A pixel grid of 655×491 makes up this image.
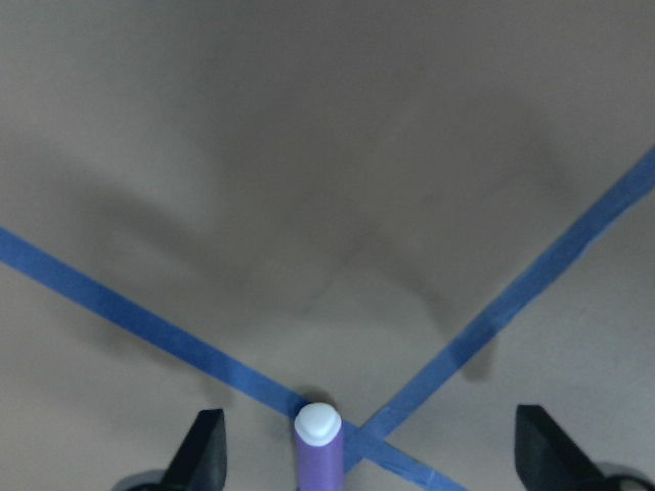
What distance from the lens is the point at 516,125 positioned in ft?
0.41

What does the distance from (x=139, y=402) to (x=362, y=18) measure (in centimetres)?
13.5

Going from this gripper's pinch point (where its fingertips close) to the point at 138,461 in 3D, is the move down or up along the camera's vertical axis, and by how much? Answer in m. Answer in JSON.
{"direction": "down", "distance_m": 0.019}

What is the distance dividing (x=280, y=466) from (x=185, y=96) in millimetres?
131

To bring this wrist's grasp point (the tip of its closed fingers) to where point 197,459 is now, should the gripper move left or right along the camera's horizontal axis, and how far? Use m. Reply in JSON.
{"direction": "left", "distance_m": 0.045}

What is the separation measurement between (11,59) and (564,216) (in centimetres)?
15.0

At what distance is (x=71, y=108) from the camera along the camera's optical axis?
0.12 meters

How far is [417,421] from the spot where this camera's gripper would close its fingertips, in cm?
1.9

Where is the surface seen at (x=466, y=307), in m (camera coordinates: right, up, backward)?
(0.042, -0.019, -0.148)

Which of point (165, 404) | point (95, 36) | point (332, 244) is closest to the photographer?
point (95, 36)

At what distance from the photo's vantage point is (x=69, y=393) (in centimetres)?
15.5

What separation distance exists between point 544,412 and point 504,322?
0.03m

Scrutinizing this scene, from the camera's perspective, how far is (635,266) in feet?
0.47

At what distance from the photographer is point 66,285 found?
139mm

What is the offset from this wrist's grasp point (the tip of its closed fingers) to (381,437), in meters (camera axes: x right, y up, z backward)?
(0.006, -0.010, -0.008)

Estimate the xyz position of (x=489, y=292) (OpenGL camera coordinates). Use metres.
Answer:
(0.049, -0.014, -0.146)

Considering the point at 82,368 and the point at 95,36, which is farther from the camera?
the point at 82,368

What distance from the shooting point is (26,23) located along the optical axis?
0.362ft

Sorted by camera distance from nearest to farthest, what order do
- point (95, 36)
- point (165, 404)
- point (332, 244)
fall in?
point (95, 36) → point (332, 244) → point (165, 404)

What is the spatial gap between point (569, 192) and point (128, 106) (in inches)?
4.74

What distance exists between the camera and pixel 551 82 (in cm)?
12.1

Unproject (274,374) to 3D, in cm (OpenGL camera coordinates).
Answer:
(-1.8, -4.2, -15.5)

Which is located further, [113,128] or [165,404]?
[165,404]

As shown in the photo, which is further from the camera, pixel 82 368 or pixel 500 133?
pixel 82 368

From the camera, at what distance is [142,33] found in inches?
4.42

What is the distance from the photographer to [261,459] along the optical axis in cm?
17.1

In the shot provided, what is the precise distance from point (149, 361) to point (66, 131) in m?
0.07
